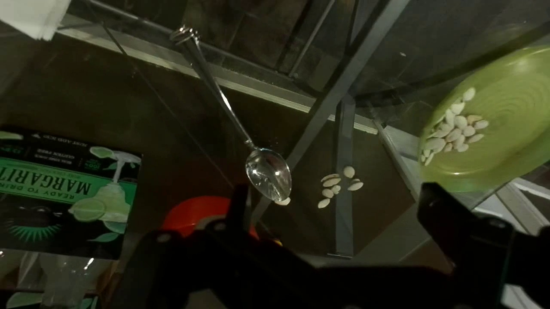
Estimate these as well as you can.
Question: What is the range offset of the metal spoon located at (267, 173) behind the spot at (150, 111)?
Answer: It's 2.5 inches deeper.

Question: What is the range offset of the spot at (407, 221) behind the spot at (270, 60)?
Answer: It's 7.4 inches deeper.

Question: What is the range offset of the spot at (410, 141) behind the spot at (169, 231)?
Answer: It's 9.6 inches deeper.

Question: What is the range offset of the spot at (362, 210) behind the green plate located at (511, 141)?
Answer: It's 2.7 inches deeper.

Question: Camera-to-spot at (124, 284) range?
Answer: Around 3.4 inches.

Question: Between the green plate located at (511, 141) and the spot at (150, 111), what's the distance?
Answer: roughly 15.3 inches

